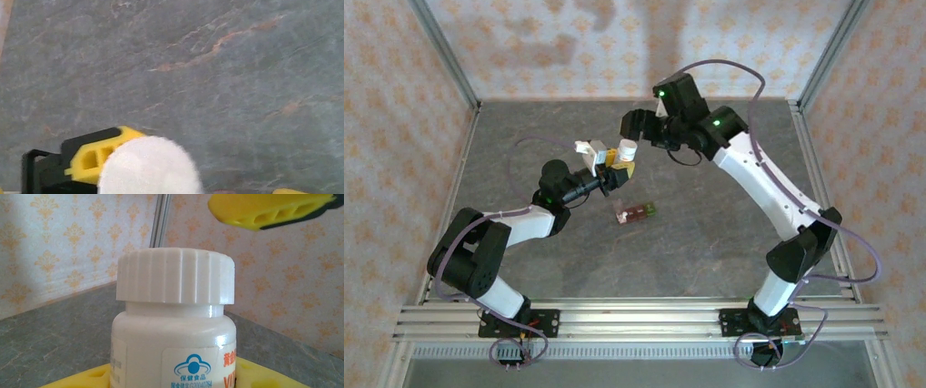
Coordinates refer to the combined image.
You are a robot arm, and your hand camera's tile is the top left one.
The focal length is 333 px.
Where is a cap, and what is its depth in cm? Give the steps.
Pixel: (150, 191)
Edge pixels: (97, 191), (203, 191)
Size in the image = 203 - 97 = 106 px
Actual size: about 4.2 cm
Depth = focal length * actual size / size in the image = 333 * 4.2 / 106 = 13.2 cm
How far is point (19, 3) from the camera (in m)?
0.665
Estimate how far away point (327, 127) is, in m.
0.334
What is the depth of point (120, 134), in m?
0.193
